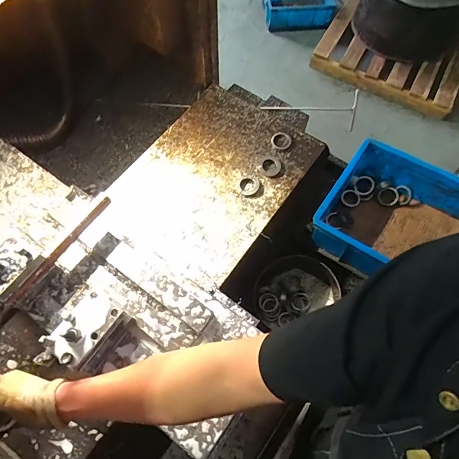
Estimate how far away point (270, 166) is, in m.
0.757
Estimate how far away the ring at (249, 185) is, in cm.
75.3
